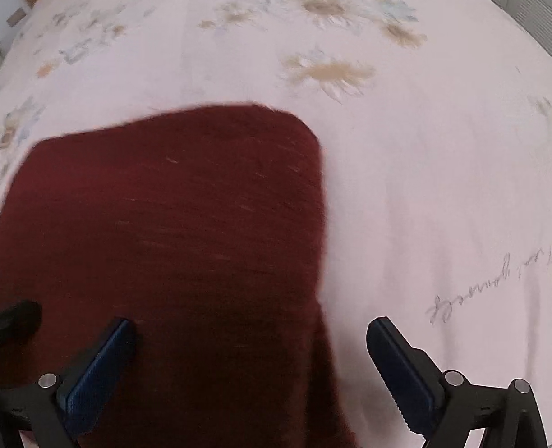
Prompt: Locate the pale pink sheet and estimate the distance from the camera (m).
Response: 416,182, 0.176 m

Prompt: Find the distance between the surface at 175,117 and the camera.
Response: I'd say 0.157 m.

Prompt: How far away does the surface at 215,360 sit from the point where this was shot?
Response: Its depth is about 0.104 m.

